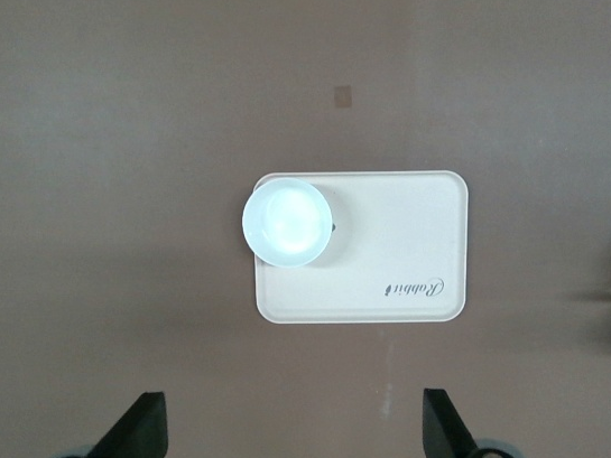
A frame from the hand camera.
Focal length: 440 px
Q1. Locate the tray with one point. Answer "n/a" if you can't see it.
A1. (399, 252)

